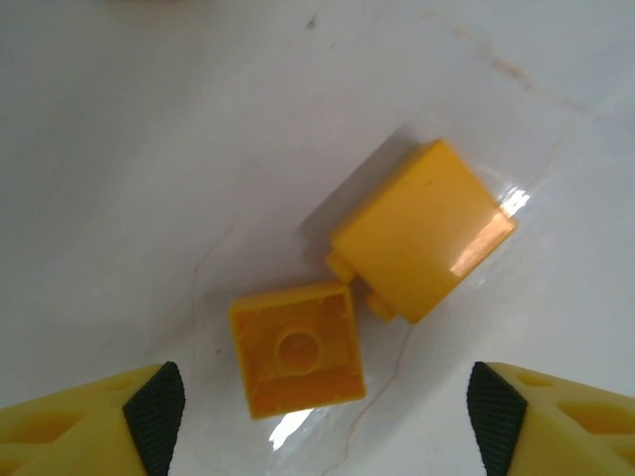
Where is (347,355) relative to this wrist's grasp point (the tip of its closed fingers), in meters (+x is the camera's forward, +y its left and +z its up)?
(0.014, -0.007, 0.002)

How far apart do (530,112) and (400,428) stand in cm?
10.3

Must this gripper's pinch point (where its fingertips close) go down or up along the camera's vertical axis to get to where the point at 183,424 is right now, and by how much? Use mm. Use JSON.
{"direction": "down", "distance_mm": 22}

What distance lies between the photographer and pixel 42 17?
0.099m

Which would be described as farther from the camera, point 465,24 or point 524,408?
point 465,24

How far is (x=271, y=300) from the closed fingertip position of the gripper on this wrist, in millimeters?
24

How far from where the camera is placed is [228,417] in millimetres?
117

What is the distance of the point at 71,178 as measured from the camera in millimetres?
104

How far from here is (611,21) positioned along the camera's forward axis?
0.360ft

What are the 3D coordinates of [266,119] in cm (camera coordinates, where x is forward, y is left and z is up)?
(10.6, 1.4, 3.2)

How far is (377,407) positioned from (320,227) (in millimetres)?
59

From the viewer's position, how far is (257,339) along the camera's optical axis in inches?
4.14

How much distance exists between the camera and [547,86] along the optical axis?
0.111 m

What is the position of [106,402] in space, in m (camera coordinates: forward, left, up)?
(0.071, 0.039, -0.030)

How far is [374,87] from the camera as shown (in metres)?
0.107

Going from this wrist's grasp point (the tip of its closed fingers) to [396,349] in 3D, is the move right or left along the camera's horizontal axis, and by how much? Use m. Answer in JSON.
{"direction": "right", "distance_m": 0.022}

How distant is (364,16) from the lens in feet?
0.343

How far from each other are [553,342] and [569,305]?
13 millimetres

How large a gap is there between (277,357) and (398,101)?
78mm

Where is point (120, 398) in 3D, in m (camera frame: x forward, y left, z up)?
(0.072, 0.037, -0.030)

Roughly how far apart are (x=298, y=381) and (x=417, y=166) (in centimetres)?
6.6

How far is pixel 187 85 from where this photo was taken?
0.103 m

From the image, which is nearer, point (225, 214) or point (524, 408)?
point (524, 408)

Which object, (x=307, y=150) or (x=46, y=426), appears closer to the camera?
(x=46, y=426)

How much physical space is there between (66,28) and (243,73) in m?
0.046
